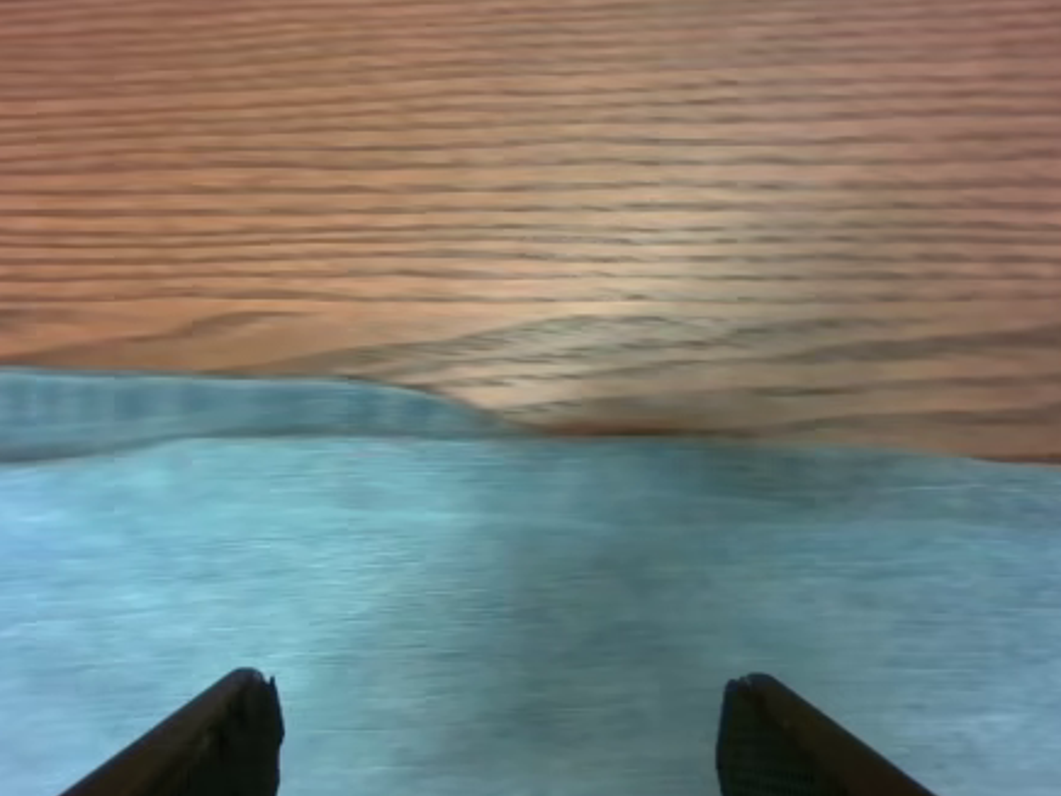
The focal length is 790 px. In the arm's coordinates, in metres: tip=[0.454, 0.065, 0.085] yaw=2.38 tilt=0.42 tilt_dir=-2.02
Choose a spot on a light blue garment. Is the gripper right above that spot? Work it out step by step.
Light blue garment: pixel (500, 595)
Spot straight below the gripper: (552, 562)
Gap right in the picture ≈ -0.013 m
Gap up in the picture ≈ -0.008 m
Picture right, in the arm's axes = (cos(yaw), sin(yaw)) = (cos(2.38), sin(2.38)) = (-0.724, 0.690)
Picture up, in the arm's axes = (-sin(yaw), cos(yaw)) = (-0.690, -0.724)
Move = gap right × picture right + gap up × picture up = -0.013 × (-0.724, 0.690) + (-0.008) × (-0.690, -0.724) = (0.015, -0.003) m
Goal = tip + move = (0.454, 0.065) + (0.015, -0.003) = (0.469, 0.062) m
Distance to move = √(0.015² + (-0.003)²) = 0.015 m
Lined up (within 0.02 m)? 0.015 < 0.02, so yes
